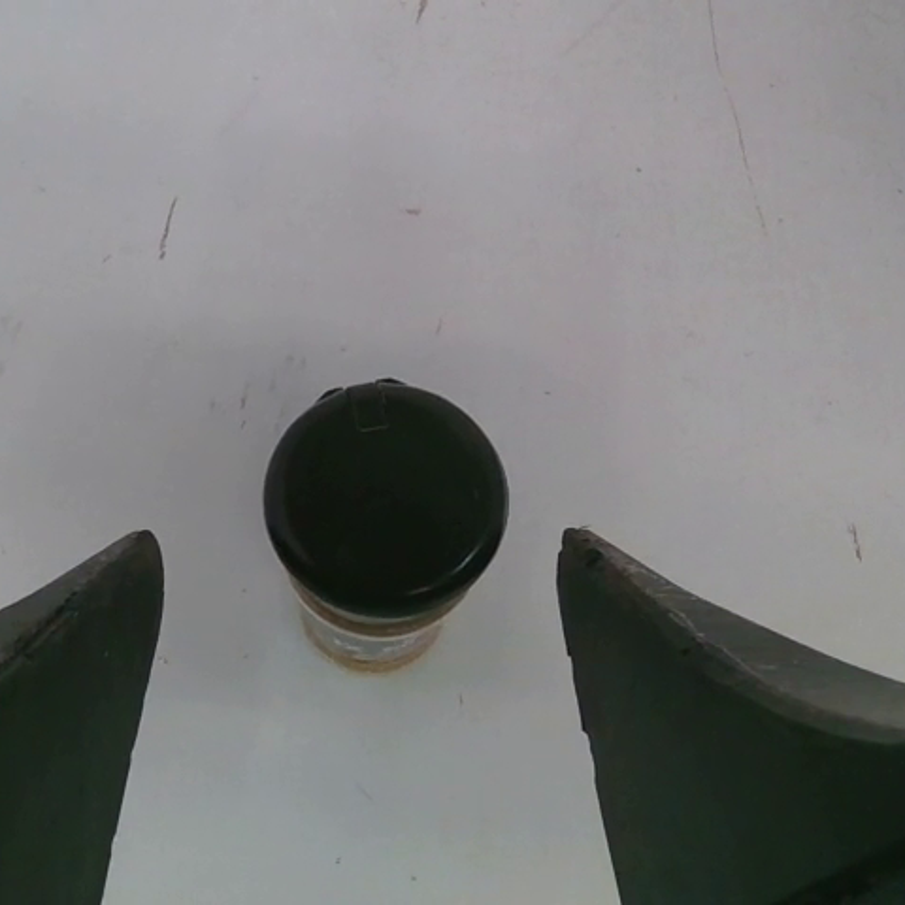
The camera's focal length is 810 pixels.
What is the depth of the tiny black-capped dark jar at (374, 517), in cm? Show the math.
True size ≈ 3.9 cm
Edge pixels: (277, 447), (468, 585)
Apparent size = √((468 - 277)² + (585 - 447)²) = 236 px
Depth = focal length · true size / apparent size = 810 · 3.9 / 236 = 13.4 cm
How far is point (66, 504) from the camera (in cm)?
24.1
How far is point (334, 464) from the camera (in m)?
0.135
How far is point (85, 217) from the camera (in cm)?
27.8
